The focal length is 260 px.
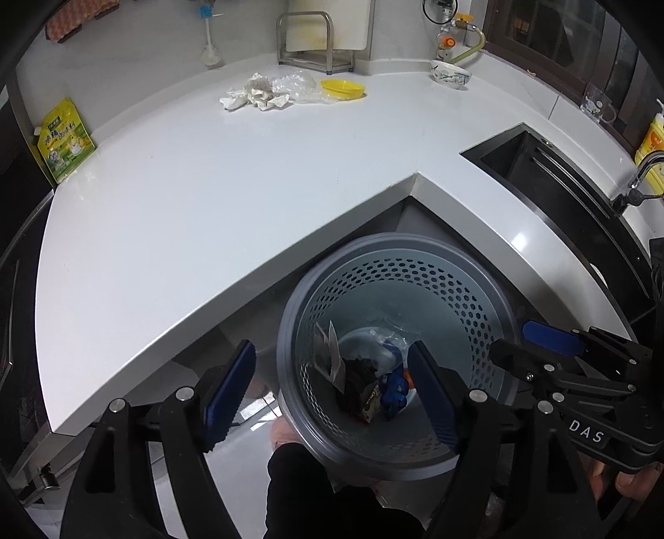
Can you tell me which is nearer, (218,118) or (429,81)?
(218,118)

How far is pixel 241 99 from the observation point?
0.323 metres

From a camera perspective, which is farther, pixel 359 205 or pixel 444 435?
pixel 359 205

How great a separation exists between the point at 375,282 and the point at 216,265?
0.740ft

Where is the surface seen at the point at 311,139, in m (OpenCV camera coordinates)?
(-0.025, -0.167, 0.274)

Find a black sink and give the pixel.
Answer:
(552, 182)

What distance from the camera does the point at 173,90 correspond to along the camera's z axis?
1.282ft

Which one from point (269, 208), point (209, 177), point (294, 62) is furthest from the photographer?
point (294, 62)

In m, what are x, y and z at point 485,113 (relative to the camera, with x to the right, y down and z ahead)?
(0.341, -0.367, 0.399)

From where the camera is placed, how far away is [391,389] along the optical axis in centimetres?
41.1

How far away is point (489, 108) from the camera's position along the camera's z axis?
427 mm

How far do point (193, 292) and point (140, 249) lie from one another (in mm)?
88

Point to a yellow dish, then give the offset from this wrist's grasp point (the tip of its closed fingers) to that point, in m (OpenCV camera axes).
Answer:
(344, 88), offset (0.021, -0.369, 0.225)

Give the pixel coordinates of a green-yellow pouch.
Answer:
[64, 140]

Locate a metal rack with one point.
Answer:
(315, 37)

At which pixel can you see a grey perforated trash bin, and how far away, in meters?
[469, 290], 0.290 meters

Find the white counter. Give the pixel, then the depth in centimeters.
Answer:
[207, 186], 22.9 centimeters

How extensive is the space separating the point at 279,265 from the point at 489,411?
0.578ft

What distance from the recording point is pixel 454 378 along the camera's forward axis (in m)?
0.084

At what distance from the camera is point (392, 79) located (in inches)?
17.59

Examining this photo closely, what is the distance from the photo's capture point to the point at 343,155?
0.845ft

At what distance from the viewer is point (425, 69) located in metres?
0.529

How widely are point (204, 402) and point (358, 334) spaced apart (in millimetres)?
429
